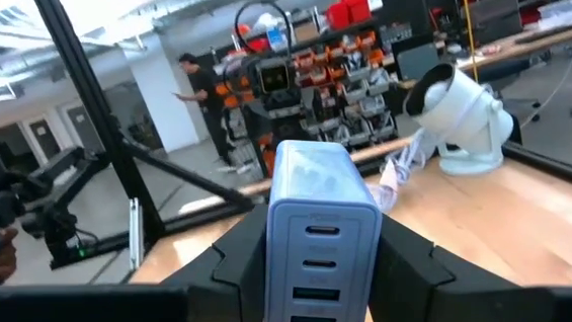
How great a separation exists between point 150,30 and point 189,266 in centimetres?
517.3

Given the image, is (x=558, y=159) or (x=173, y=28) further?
(x=173, y=28)

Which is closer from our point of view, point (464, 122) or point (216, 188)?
point (464, 122)

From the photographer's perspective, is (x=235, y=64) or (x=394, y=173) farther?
(x=235, y=64)

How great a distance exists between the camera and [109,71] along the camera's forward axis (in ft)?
15.151

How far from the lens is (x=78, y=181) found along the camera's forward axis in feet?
2.502

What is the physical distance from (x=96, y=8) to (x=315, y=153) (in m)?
4.831

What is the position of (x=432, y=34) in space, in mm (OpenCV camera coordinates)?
(871, -749, 1960)

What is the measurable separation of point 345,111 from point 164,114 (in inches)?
132.87

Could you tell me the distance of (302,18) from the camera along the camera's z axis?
2211 millimetres

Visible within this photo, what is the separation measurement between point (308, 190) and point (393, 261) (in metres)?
0.026

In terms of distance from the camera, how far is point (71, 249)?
2.427 feet

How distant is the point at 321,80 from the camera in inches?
86.06

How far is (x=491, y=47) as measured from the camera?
2.298 m

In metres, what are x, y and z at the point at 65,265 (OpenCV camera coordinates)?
(-0.515, 0.244, 0.743)

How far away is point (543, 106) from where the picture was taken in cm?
288.0

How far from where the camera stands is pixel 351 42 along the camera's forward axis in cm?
208.2

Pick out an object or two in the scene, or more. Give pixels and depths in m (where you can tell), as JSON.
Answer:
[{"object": "pale lilac rectangular charger block", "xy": [320, 230], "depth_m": 0.081}, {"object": "person", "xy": [195, 89]}]
